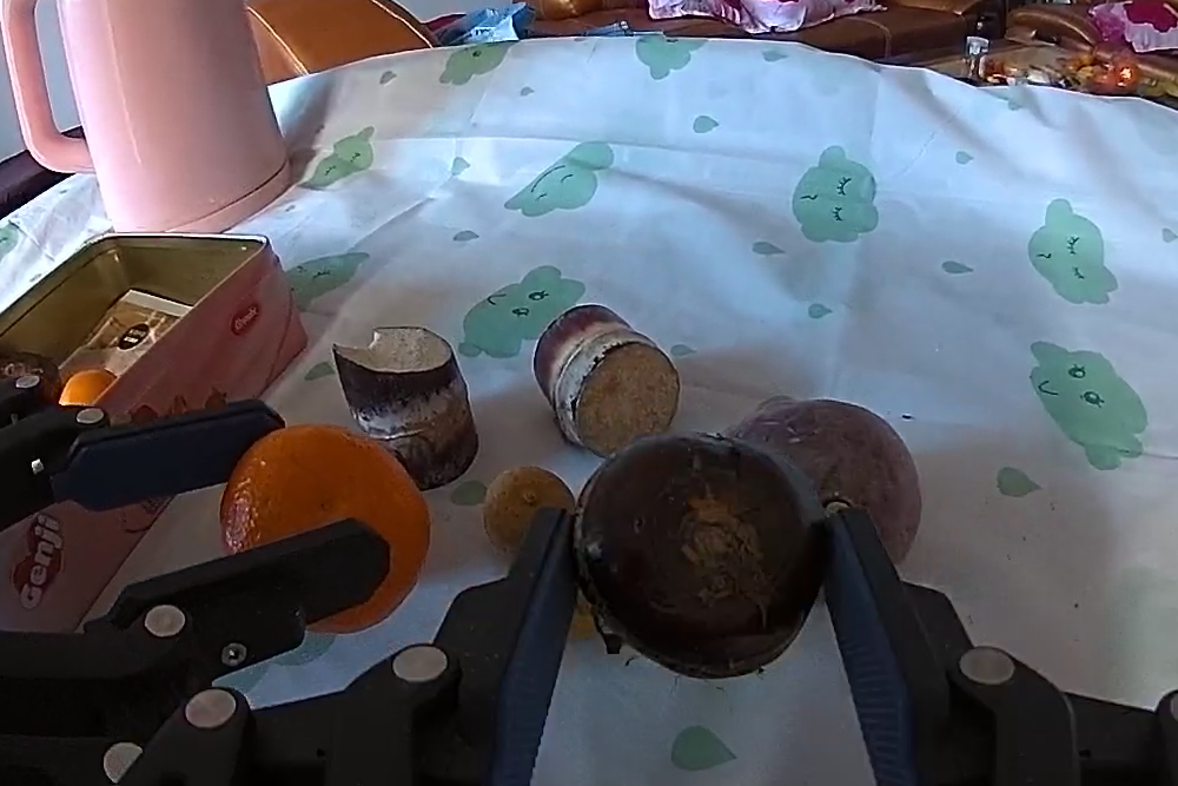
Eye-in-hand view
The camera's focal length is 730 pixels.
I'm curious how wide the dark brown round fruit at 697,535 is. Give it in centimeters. That'd be about 4.0 centimeters.
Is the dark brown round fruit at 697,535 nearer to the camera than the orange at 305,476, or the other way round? The dark brown round fruit is nearer.
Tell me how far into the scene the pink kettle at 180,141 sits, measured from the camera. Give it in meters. 0.344 meters.
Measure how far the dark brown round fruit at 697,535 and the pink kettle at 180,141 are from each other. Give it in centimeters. approx 41.8 centimeters
